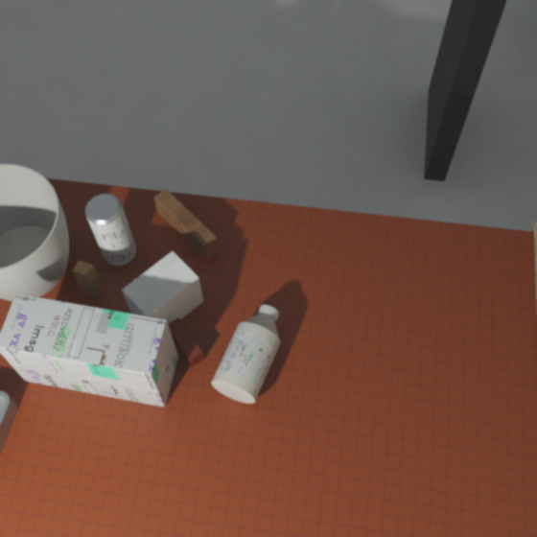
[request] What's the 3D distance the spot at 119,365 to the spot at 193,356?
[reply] 14.2 cm.
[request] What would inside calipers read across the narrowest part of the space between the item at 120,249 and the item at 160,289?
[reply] 7.1 cm.
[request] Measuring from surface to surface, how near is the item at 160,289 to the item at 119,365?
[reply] 2.0 cm.
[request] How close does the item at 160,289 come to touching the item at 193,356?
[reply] 0.6 cm.
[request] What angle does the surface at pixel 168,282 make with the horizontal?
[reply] 0 deg.
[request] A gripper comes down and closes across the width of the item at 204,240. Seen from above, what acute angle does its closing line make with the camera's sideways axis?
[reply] 42 deg.
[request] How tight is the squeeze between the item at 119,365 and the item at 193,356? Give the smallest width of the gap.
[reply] 0.7 cm.
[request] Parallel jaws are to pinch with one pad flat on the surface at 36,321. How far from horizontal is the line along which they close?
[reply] 90 deg.
